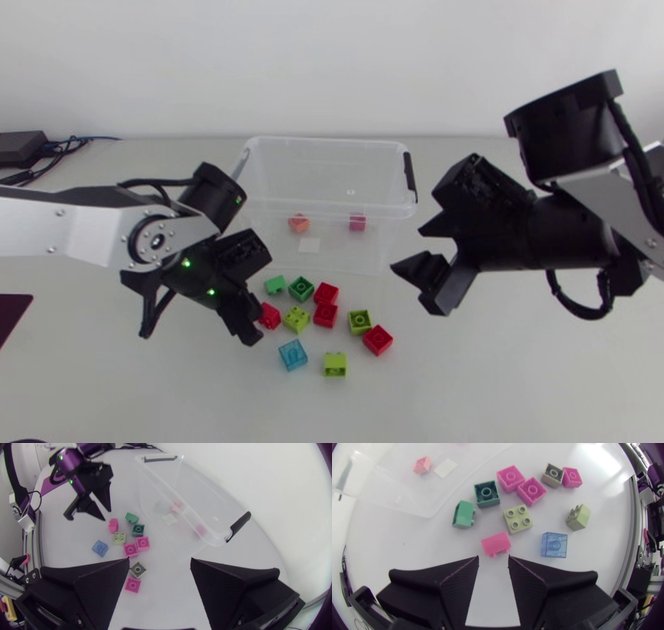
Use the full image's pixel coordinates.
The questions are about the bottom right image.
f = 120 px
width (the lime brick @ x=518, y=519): 3.2 centimetres
